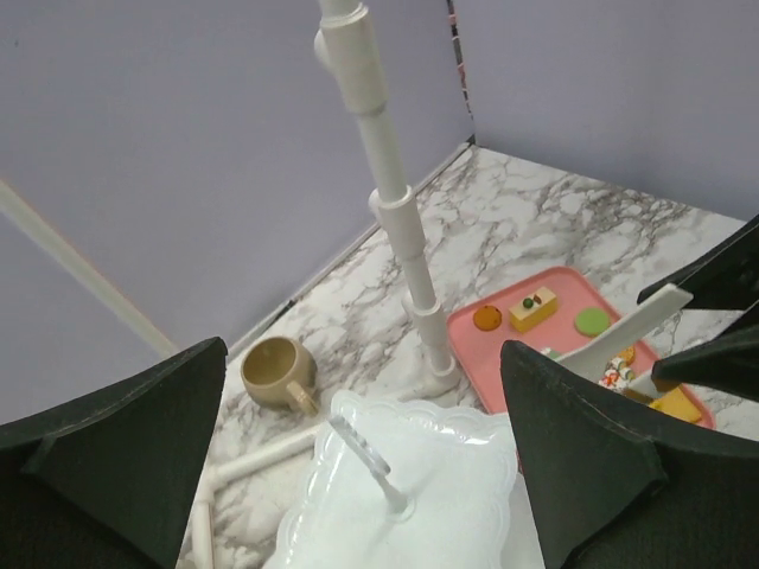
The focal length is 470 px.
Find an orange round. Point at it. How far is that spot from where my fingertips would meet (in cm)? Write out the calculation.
Where the fingertips would meet: pixel (362, 349), depth ≈ 14.9 cm
Orange round: pixel (488, 318), depth ≈ 68.5 cm
Forward = object depth - fingertip depth = 68.5 - 14.9 = 53.6 cm
Right of the fingertips ≈ 16.0 cm
Down from the fingertips ≈ 2.2 cm
Straight-line distance = sqrt(forward^2 + right^2 + down^2) = sqrt(53.6^2 + 16.0^2 + 2.2^2) = 56.0 cm
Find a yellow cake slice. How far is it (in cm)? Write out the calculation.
Location: (534, 309)
Opposite edges: (511, 323), (556, 296)
Size in the image = sqrt((556 - 511)^2 + (323 - 296)^2) = 52 px
Actual size ≈ 7.1 cm
Distance = focal length * actual size / size in the image = 470 * 7.1 / 52 = 64.2 cm
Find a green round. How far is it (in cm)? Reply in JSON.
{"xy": [591, 321], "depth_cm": 63.4}
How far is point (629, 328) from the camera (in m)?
0.315
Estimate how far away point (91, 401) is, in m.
0.094
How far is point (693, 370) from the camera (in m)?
0.254
